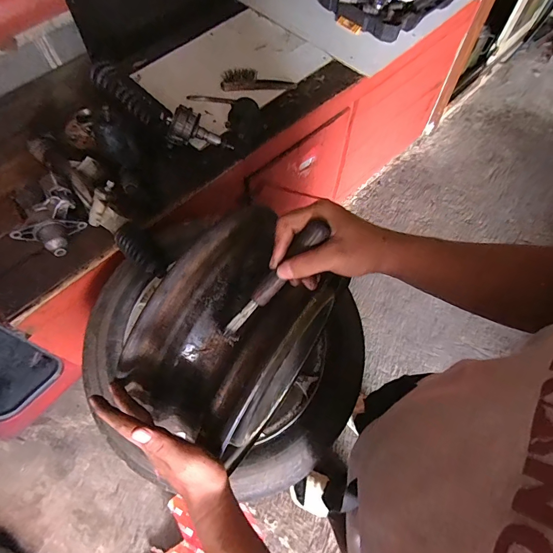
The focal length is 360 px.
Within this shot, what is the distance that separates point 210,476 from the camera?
0.348 metres

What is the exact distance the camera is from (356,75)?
1.077 meters

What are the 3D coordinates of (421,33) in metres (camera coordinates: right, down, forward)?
(0.445, -0.747, 1.119)

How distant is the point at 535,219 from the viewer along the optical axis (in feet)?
5.633

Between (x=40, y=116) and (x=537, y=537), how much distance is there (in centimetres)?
128.5

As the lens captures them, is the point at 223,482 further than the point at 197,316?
No

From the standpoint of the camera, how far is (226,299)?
42.3 centimetres

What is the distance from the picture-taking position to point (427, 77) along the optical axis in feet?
4.764

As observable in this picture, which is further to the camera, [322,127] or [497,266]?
[322,127]

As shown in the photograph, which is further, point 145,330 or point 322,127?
point 322,127

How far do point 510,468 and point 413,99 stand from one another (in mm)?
1641

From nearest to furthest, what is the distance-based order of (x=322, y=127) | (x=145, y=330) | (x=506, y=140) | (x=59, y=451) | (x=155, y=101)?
(x=145, y=330) → (x=155, y=101) → (x=322, y=127) → (x=59, y=451) → (x=506, y=140)

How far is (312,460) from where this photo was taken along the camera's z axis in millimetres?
698

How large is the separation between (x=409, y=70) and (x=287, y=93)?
0.606 meters

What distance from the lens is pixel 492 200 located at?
1732mm

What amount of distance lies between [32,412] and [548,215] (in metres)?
2.275

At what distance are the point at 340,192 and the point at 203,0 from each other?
3.337 ft

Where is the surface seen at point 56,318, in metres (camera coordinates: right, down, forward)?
(-0.499, 0.095, 0.827)

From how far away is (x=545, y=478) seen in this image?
19.8cm

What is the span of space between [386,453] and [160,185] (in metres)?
0.827

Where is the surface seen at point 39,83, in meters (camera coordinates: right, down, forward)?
(-0.672, -0.548, 1.032)

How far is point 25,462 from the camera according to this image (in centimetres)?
129.1

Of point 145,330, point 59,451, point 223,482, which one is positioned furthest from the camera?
point 59,451
